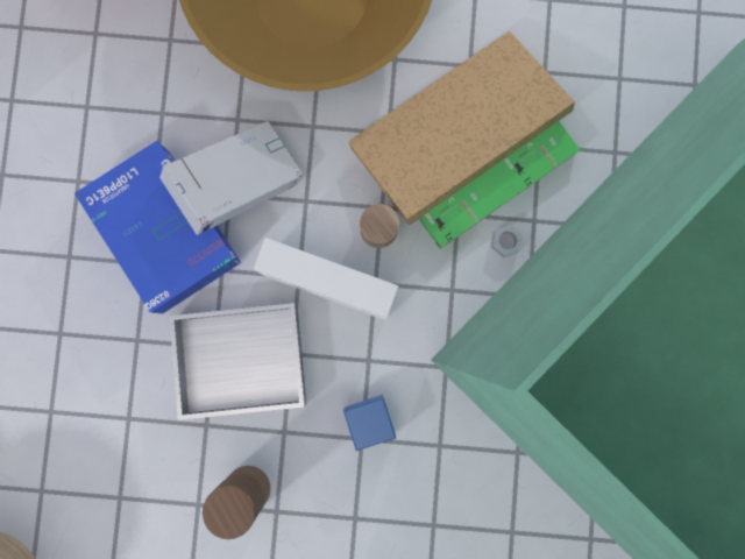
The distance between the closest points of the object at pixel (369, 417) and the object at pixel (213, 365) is 0.026 meters.
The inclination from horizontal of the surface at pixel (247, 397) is 0°.
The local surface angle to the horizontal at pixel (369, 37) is 47°.
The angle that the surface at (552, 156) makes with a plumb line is 90°.
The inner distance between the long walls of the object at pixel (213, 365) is 0.063 meters.
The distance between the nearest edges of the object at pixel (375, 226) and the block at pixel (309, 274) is 0.024 meters.
